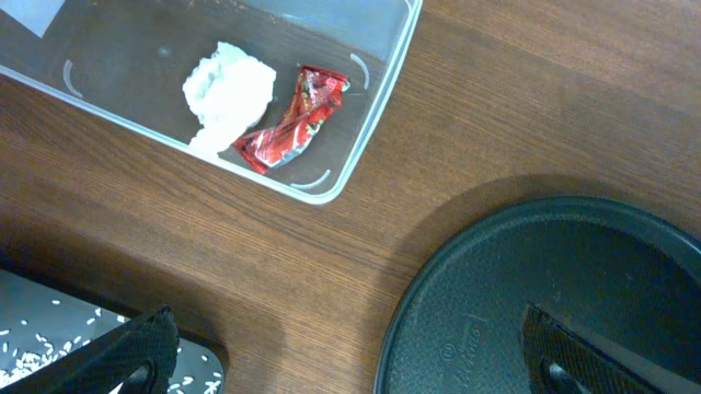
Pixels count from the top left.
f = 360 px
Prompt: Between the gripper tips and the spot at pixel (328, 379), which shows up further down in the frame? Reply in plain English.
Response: The spot at pixel (328, 379) is further down in the frame.

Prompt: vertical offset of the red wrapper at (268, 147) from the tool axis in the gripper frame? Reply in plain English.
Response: In the end effector's frame, the vertical correction needed to align with the red wrapper at (268, 147) is 2 cm down.

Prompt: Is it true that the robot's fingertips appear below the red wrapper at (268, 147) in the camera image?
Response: Yes.

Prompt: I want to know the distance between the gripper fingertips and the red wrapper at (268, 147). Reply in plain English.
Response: Measured from the fingertips, the red wrapper is 23 cm away.

